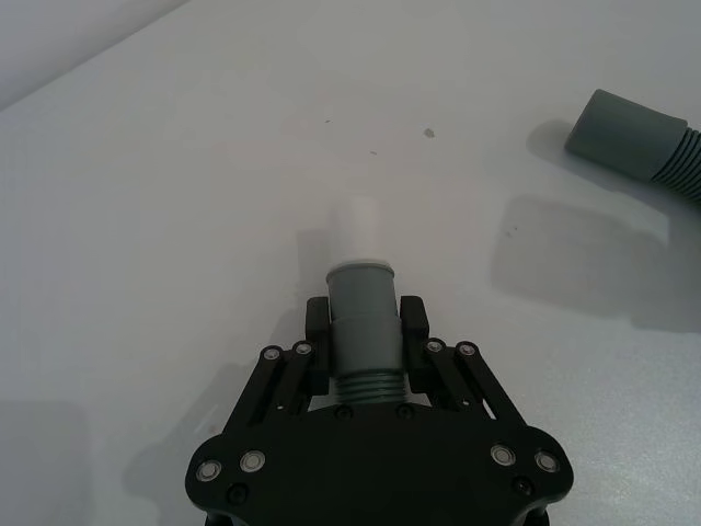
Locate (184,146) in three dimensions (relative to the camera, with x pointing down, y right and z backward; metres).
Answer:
(-0.062, -0.087, -0.225)

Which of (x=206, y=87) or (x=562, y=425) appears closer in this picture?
(x=562, y=425)

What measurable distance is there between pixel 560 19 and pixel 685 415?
22.3cm

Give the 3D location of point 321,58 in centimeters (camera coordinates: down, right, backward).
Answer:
(-12.1, -1.6, -25.1)

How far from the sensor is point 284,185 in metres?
0.213

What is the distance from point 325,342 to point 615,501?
4.52 inches

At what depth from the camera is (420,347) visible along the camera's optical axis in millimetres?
154

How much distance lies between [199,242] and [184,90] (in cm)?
10.2

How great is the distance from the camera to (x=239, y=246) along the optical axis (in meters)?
0.201

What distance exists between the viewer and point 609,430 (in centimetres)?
15.7

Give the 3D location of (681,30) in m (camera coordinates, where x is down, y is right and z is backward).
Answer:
(-0.134, 0.189, -0.243)

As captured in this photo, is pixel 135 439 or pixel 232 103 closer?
pixel 135 439

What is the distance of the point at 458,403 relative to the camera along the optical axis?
4.89 inches

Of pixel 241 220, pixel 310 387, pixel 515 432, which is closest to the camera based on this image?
pixel 515 432

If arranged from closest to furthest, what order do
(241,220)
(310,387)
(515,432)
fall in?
(515,432)
(310,387)
(241,220)

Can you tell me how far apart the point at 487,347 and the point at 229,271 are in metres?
0.117

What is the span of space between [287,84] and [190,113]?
5.6 cm

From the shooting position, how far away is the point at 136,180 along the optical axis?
0.220 metres

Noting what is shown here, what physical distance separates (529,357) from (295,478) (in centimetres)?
11.1

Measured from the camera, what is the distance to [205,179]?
0.216 metres

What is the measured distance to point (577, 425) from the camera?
6.21 inches

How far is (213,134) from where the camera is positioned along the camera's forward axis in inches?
8.97

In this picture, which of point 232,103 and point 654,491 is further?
point 232,103
